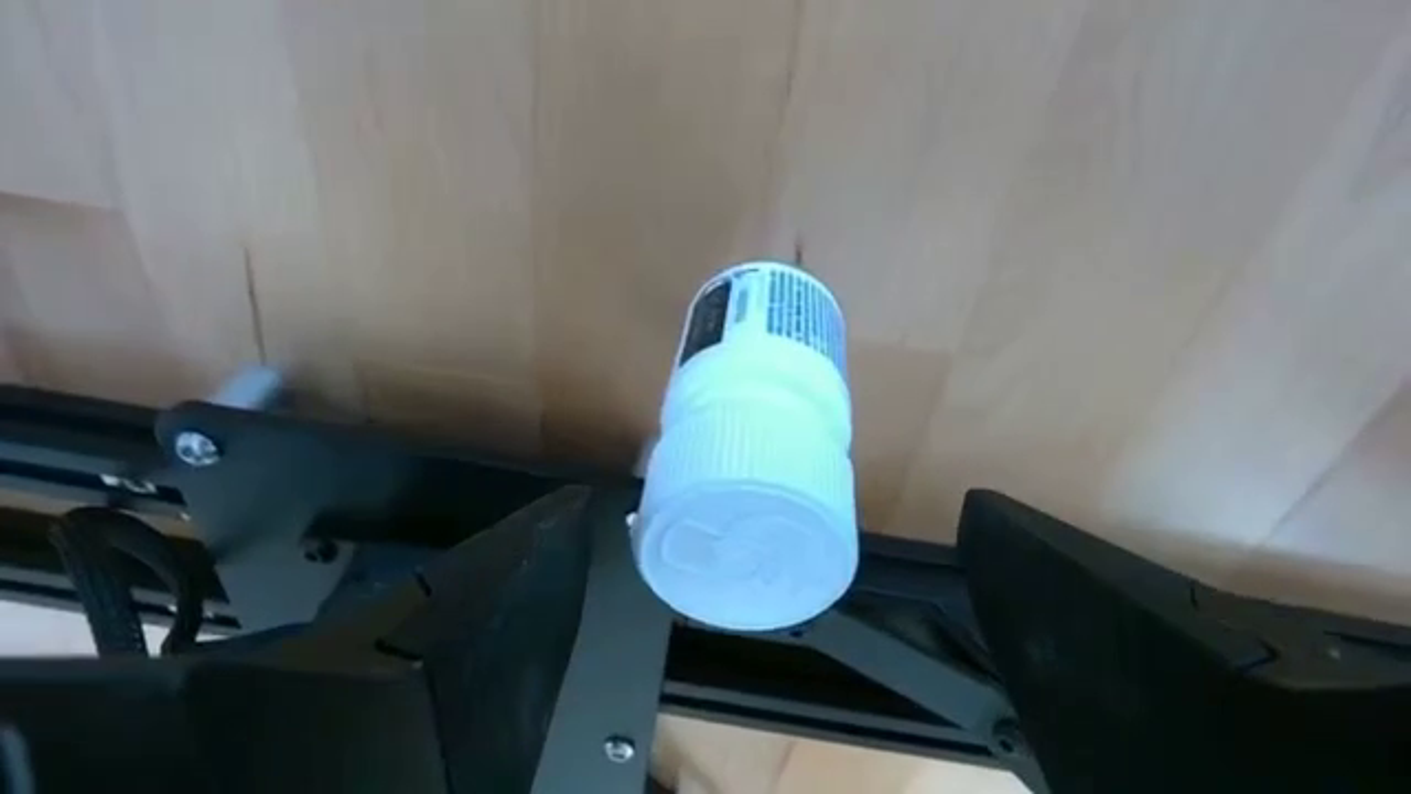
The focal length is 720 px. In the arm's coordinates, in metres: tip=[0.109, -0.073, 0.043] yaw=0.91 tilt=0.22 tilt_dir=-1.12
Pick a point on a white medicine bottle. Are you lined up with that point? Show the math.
White medicine bottle: at (752, 448)
Spot straight below the gripper: (777, 527)
Offset right in the picture ≈ -0.003 m
Offset up in the picture ≈ 0.019 m
Picture right, in the arm's axes = (cos(yaw), sin(yaw)) = (cos(0.91), sin(0.91)) = (0.614, 0.790)
Picture up, in the arm's axes = (-sin(yaw), cos(yaw)) = (-0.790, 0.614)
Move = offset right × picture right + offset up × picture up = -0.003 × (0.614, 0.790) + 0.019 × (-0.790, 0.614) = (-0.017, 0.009) m
New position = tip + move = (0.109, -0.073) + (-0.017, 0.009) = (0.092, -0.064) m
Distance to move = √((-0.017)² + 0.009²) = 0.019 m
Lined up (within 0.02 m)? 0.019 < 0.02, so yes
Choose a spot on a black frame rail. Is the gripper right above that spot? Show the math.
Black frame rail: at (331, 477)
Spot straight below the gripper: (777, 527)
Offset right in the picture ≈ -0.090 m
Offset up in the picture ≈ -0.016 m, ignoring height (the point only appears above the landing spot because of the viewpoint)
Picture right, in the arm's axes = (cos(yaw), sin(yaw)) = (cos(0.91), sin(0.91)) = (0.614, 0.790)
Picture up, in the arm's axes = (-sin(yaw), cos(yaw)) = (-0.790, 0.614)
Move = offset right × picture right + offset up × picture up = -0.090 × (0.614, 0.790) + (-0.016) × (-0.790, 0.614) = (-0.043, -0.081) m
New position = tip + move = (0.109, -0.073) + (-0.043, -0.081) = (0.066, -0.154) m
Distance to move = √((-0.043)² + (-0.081)²) = 0.092 m
Lined up (within 0.02 m)? 0.092 ≥ 0.02, so no
